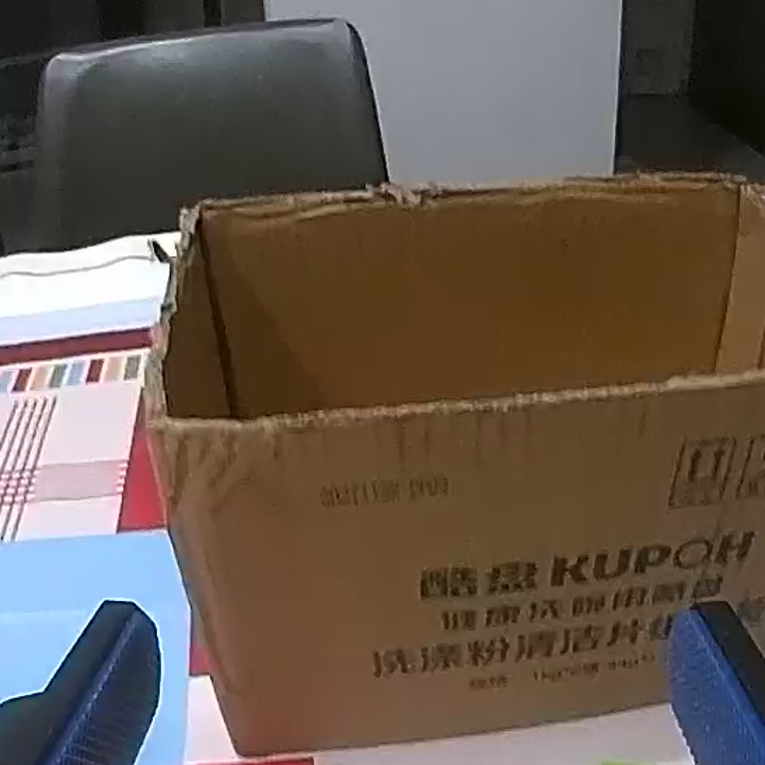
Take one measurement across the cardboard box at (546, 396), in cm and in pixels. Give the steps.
True span ≈ 19.8 cm
Opposite edges: (530, 186), (571, 715)
Span in the image = √((571 − 530)² + (715 − 186)²) = 531 px
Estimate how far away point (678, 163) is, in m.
2.776
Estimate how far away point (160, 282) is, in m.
0.590
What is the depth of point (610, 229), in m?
0.336
